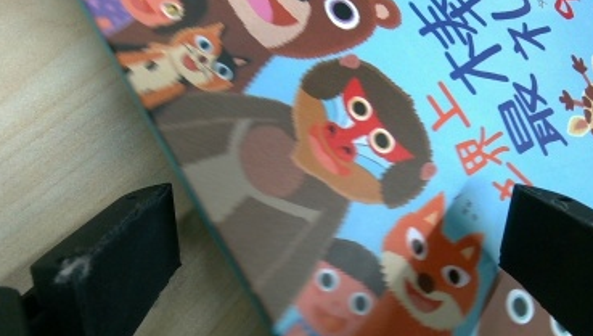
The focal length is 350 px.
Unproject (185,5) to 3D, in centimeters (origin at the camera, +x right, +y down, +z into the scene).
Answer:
(-2.8, -4.1, 8.9)

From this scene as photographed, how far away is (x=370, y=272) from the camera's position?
8.5cm

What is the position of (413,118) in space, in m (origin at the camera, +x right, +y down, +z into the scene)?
(0.034, -0.014, 0.100)

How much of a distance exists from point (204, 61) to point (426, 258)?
7.5 cm

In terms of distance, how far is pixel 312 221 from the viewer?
0.276ft

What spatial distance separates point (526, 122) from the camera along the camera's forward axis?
11.6 cm

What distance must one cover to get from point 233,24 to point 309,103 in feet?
0.092

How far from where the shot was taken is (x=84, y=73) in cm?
10.9

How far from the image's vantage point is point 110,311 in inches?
2.41

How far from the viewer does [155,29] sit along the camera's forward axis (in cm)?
8.5

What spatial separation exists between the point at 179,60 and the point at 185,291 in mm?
64

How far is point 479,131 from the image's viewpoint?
0.106 meters

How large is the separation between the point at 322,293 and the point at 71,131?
0.277 ft

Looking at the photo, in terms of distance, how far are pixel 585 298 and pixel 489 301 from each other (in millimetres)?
26

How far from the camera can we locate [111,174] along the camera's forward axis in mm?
103

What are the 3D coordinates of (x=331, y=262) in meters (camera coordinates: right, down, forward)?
(0.009, 0.023, 0.083)

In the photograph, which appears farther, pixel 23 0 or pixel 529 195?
pixel 23 0

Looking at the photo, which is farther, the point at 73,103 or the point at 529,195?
the point at 73,103

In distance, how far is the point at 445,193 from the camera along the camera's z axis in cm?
9.6

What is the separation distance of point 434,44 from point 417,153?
0.130ft
